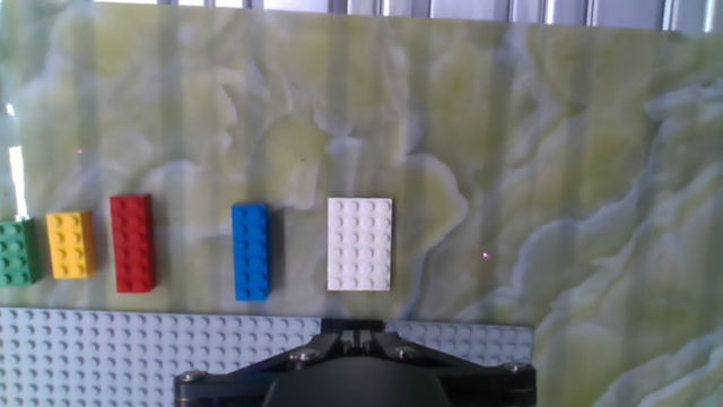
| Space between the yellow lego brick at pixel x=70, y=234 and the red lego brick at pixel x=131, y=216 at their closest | 1.1 centimetres |
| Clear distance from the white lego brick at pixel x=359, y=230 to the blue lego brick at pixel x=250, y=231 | 3.0 centimetres |
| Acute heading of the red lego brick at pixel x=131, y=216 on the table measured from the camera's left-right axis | 90° |
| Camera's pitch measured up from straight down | 10° |
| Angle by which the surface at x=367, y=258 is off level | 2° |
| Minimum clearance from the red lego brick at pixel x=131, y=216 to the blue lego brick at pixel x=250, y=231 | 3.9 centimetres |
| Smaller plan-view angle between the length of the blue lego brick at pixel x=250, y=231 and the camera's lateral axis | 89° |
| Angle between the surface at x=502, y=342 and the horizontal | 2° |
